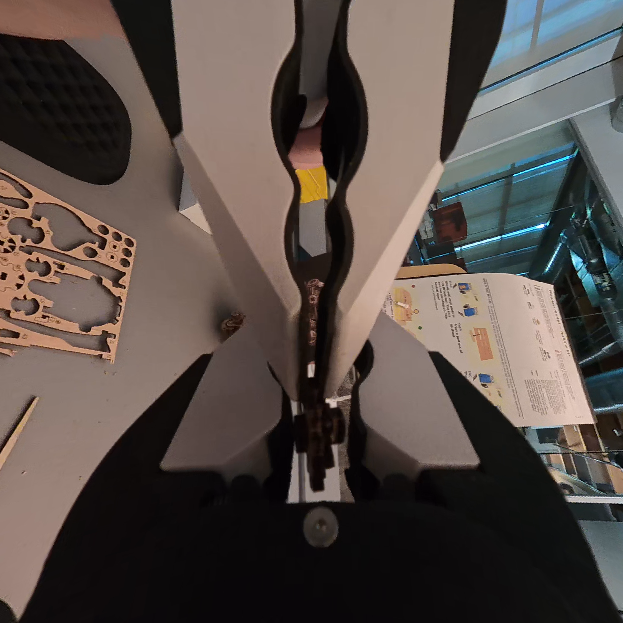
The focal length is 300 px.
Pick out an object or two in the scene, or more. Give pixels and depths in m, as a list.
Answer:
- printed instruction sheet (508, 347): 0.512 m
- thin wooden strip (0, 459): 0.206 m
- wooden cut-out sheet (46, 270): 0.256 m

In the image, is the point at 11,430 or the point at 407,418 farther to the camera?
the point at 11,430

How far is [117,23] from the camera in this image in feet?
0.627

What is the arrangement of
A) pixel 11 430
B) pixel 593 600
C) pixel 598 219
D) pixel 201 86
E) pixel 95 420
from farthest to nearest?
pixel 598 219 > pixel 95 420 > pixel 11 430 > pixel 201 86 > pixel 593 600

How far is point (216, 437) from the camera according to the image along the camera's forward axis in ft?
0.228

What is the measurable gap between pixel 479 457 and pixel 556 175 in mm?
5214

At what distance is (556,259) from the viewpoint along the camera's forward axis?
4604 mm

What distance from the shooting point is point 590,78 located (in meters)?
2.593

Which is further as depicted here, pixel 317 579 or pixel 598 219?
pixel 598 219

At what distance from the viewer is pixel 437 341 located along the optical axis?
53.1cm

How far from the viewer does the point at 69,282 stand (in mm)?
269

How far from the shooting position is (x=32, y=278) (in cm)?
24.4

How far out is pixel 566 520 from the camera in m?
0.051

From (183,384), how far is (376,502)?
5.9 cm

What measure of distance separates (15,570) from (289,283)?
0.967 feet

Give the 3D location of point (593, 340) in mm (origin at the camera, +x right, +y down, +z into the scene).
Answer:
(4474, 467, 4488)

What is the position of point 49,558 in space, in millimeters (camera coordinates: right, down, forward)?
(-44, 41, 51)

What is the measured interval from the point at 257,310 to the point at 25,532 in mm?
276
